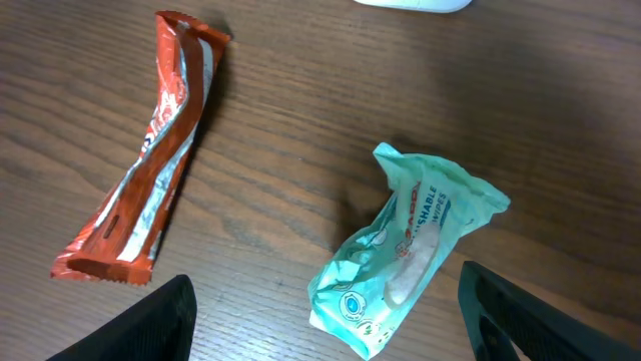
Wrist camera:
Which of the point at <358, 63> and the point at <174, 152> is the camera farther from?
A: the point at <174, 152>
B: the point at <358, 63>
B
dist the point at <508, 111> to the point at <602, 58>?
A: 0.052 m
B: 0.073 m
B
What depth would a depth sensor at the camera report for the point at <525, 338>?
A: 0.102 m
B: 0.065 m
B
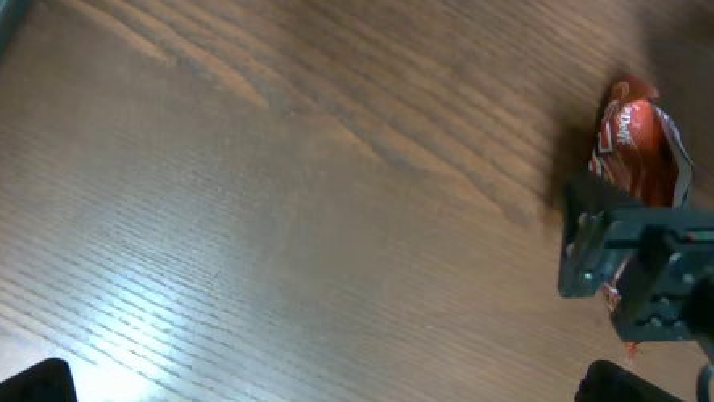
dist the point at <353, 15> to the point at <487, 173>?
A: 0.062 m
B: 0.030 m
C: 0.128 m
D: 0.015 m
C
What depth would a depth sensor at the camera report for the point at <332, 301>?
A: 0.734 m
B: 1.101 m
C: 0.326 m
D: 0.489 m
C
